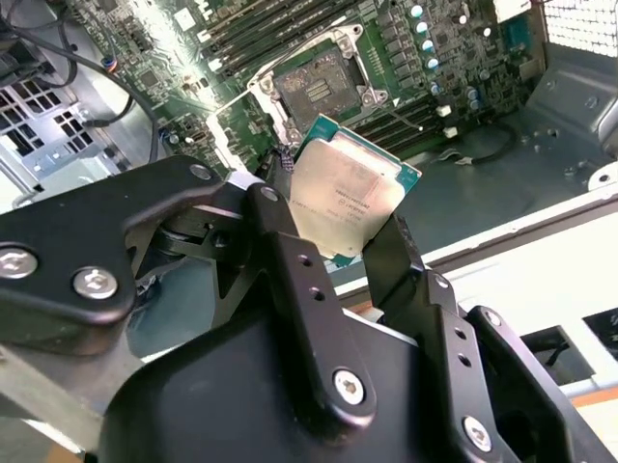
Q: What distance is the cpu at pixel column 352, row 198 from the camera at?
A: Roughly 147mm.
Q: What's the z-distance of the dark square socket at pixel column 319, row 87 from the camera?
A: Roughly 319mm.
Q: The point at column 188, row 118 or the point at column 29, row 200: which one is nearer the camera?
A: The point at column 29, row 200.
Q: How far is the point at column 533, row 367 from where the picture was taken?
A: Roughly 100mm.
Q: Checking: how far is the cpu at pixel column 352, row 198 from the point at column 77, row 434?
A: Roughly 111mm.
Q: i need the depth for the point at column 138, row 183
A: Roughly 93mm.
Q: I need the actual distance from the point at column 533, row 367 to the dark square socket at pixel column 319, row 87, not the on-screen one.
A: Roughly 272mm.
